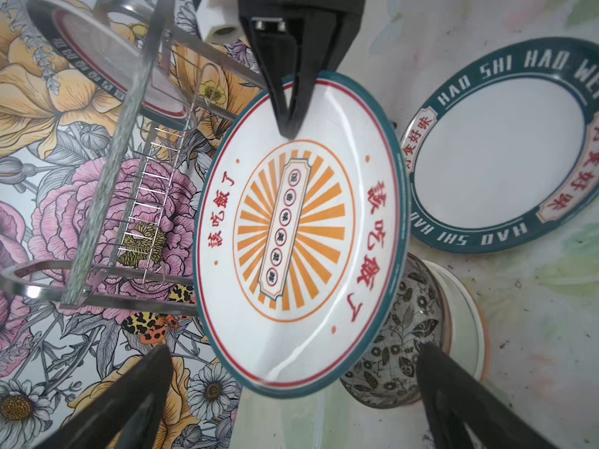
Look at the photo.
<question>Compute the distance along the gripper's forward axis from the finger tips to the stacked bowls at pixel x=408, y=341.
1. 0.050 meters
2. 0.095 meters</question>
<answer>2. 0.095 meters</answer>
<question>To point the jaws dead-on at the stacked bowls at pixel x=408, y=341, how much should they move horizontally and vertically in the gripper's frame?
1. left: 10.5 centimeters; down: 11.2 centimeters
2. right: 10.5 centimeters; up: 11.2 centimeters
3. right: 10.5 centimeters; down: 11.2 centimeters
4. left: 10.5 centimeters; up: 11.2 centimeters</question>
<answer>3. right: 10.5 centimeters; down: 11.2 centimeters</answer>
